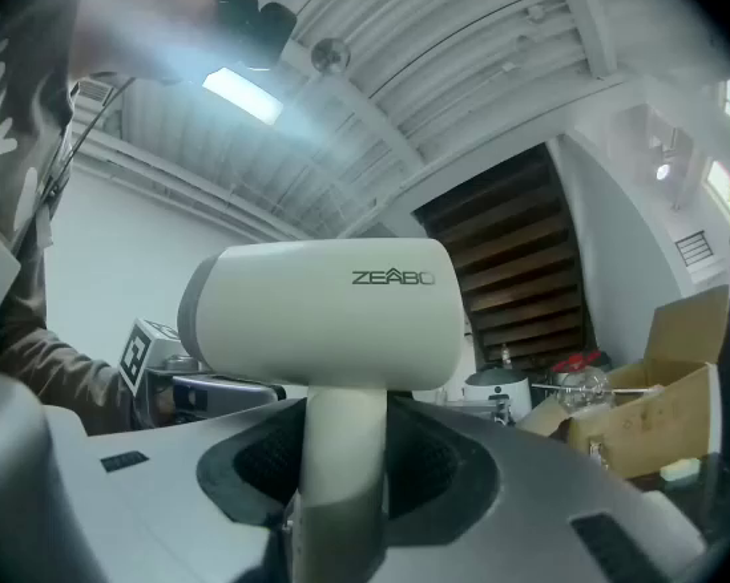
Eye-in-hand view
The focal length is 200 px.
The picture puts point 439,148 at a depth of 1.38m.
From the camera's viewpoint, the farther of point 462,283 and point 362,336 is point 462,283.
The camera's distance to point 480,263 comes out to 1.94m.
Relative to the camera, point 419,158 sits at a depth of 1.38m.
